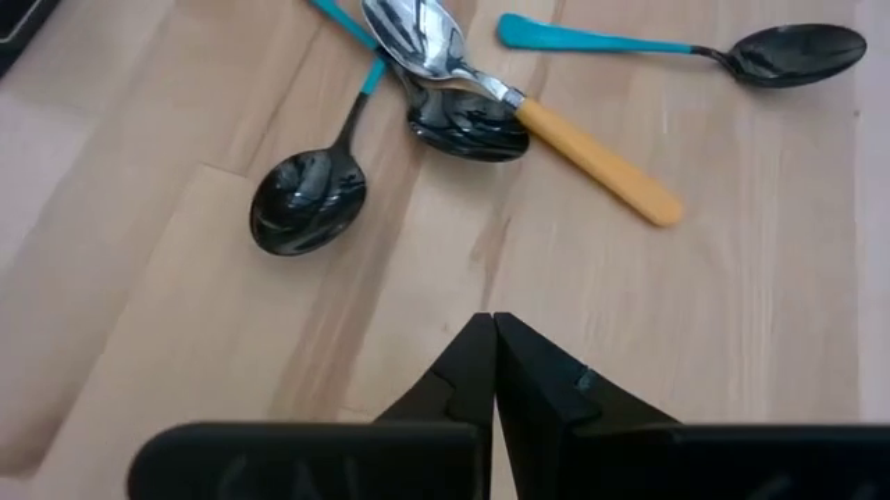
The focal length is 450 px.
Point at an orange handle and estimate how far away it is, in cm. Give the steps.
Position in the image: (622, 178)
Edges: (523, 102), (678, 220)
Apparent size = √((678 - 523)² + (220 - 102)²) = 195 px
True size ≈ 9.6 cm
Depth = focal length · true size / apparent size = 450 · 9.6 / 195 = 22.2 cm
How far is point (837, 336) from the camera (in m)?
0.222
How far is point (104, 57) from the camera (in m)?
0.204
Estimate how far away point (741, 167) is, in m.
0.242
